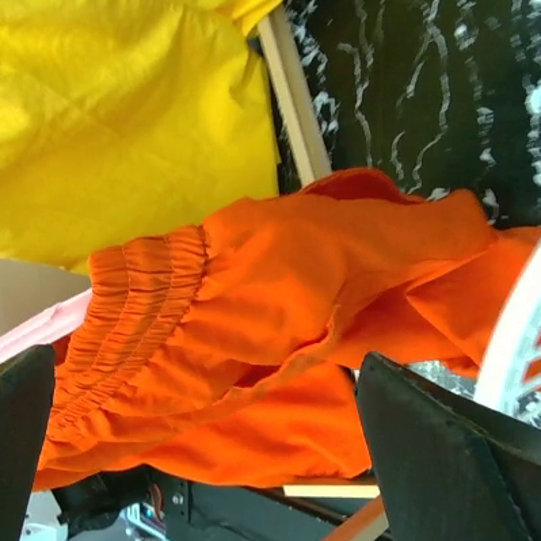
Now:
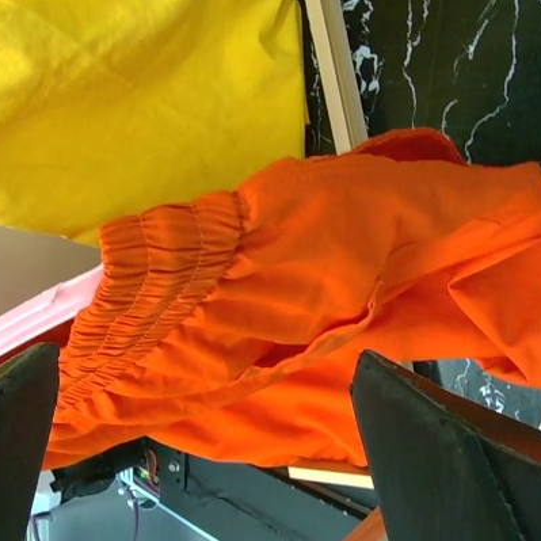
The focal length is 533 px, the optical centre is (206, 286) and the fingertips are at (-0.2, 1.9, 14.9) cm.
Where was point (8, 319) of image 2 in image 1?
[14, 333]
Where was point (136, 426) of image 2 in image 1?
[131, 443]
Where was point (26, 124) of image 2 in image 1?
[26, 169]
